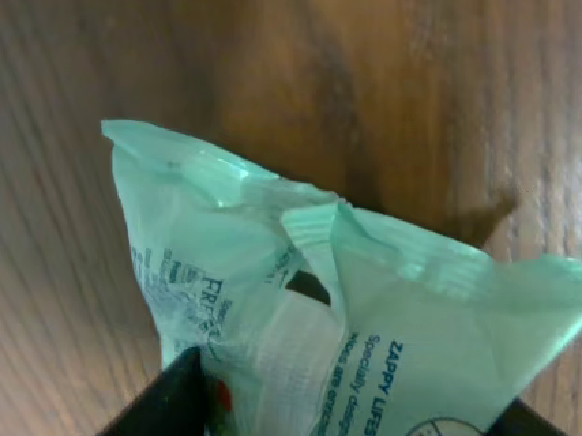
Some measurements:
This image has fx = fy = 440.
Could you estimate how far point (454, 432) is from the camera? ~6.1 cm
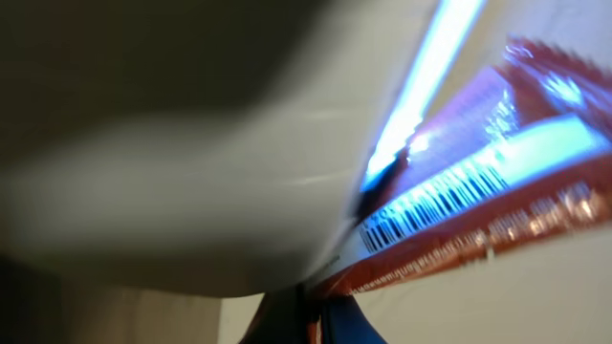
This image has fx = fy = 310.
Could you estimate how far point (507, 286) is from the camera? ~23.4 cm
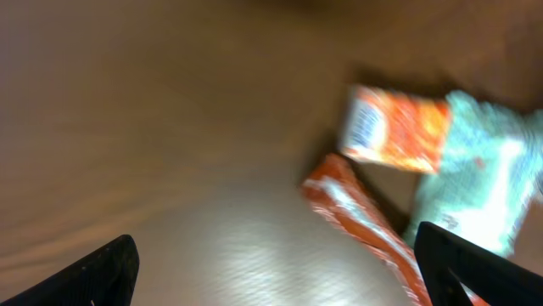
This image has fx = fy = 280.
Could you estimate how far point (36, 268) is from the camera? ~29.5 cm
